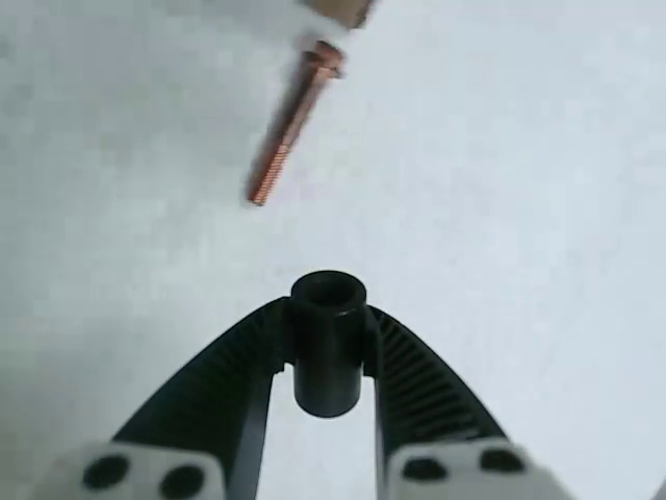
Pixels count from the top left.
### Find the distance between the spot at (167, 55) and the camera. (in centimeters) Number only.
20.5

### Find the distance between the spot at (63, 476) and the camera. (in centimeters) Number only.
7.2

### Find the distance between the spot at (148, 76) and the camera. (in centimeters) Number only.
20.5

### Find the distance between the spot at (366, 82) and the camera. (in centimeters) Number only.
21.2

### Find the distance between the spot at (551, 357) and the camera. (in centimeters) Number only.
23.3

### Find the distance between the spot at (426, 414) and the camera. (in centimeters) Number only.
9.1

